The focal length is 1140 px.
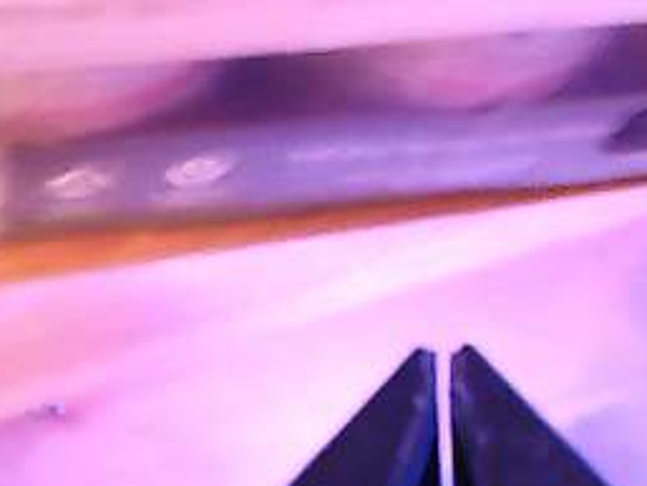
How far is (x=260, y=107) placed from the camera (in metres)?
0.259

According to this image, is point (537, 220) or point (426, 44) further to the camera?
point (537, 220)

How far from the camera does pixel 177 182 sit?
27.6 cm

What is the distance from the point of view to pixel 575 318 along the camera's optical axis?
32.0 centimetres

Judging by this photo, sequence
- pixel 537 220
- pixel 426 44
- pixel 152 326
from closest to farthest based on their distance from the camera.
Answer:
pixel 426 44 → pixel 152 326 → pixel 537 220

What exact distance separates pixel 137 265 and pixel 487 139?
0.095 m

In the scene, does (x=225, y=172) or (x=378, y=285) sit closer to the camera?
(x=225, y=172)

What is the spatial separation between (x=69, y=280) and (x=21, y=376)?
0.086ft

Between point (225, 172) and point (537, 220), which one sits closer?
point (225, 172)

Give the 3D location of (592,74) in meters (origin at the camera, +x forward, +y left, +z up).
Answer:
(0.278, -0.067, 0.042)

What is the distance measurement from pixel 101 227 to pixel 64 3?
0.134 m

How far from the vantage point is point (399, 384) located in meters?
0.122

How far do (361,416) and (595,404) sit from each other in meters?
0.211

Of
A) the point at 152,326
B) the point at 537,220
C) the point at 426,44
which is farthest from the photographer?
the point at 537,220

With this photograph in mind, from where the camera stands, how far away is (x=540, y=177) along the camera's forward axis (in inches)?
12.69

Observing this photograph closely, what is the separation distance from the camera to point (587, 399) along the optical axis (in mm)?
311

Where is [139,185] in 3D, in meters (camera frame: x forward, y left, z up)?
(0.272, 0.043, 0.014)

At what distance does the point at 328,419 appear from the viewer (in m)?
0.292

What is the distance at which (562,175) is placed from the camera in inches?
12.76

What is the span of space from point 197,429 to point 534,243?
11.0 cm

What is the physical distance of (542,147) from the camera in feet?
0.991

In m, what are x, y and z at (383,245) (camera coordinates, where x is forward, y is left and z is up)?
(0.315, -0.017, -0.001)

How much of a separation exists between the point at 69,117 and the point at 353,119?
6.6cm
